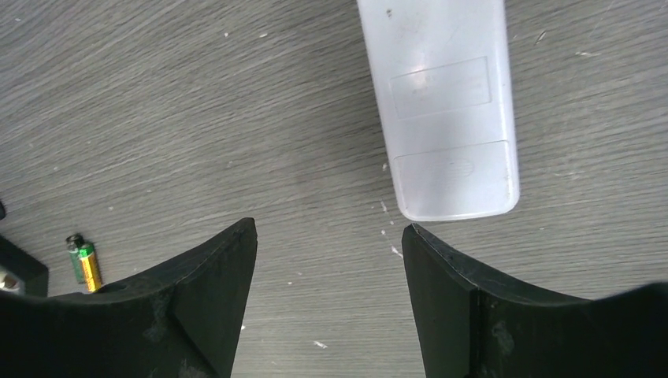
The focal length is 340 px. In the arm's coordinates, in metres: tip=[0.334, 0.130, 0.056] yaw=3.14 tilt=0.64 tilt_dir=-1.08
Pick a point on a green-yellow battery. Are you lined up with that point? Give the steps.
Green-yellow battery: at (87, 251)
Going straight down, the gripper lands at: (356, 196)
Offset right in the image ≈ -0.218 m
Offset up in the image ≈ -0.069 m
Image right, in the arm's axes = (cos(yaw), sin(yaw)) = (cos(3.14), sin(3.14)) = (-1.000, 0.002)
Image up, in the arm's axes = (-sin(yaw), cos(yaw)) = (-0.002, -1.000)
Move = offset right × image right + offset up × image up = -0.218 × (-1.000, 0.002) + (-0.069) × (-0.002, -1.000) = (0.218, 0.069) m
Goal = tip + move = (0.334, 0.130) + (0.218, 0.069) = (0.552, 0.199) m
Length of the move = √(0.218² + 0.069²) = 0.229 m
Lined up (within 0.02 m)? 0.229 ≥ 0.02, so no
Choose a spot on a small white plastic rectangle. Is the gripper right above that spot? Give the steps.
Small white plastic rectangle: at (437, 39)
Going straight down, the gripper lands at: (356, 196)
Offset right in the image ≈ 0.038 m
Offset up in the image ≈ 0.078 m
Image right, in the arm's axes = (cos(yaw), sin(yaw)) = (cos(3.14), sin(3.14)) = (-1.000, 0.002)
Image up, in the arm's axes = (-sin(yaw), cos(yaw)) = (-0.002, -1.000)
Move = offset right × image right + offset up × image up = 0.038 × (-1.000, 0.002) + 0.078 × (-0.002, -1.000) = (-0.038, -0.078) m
Goal = tip + move = (0.334, 0.130) + (-0.038, -0.078) = (0.296, 0.052) m
Length of the move = √((-0.038)² + (-0.078)²) = 0.087 m
Lined up (within 0.02 m)? 0.087 ≥ 0.02, so no
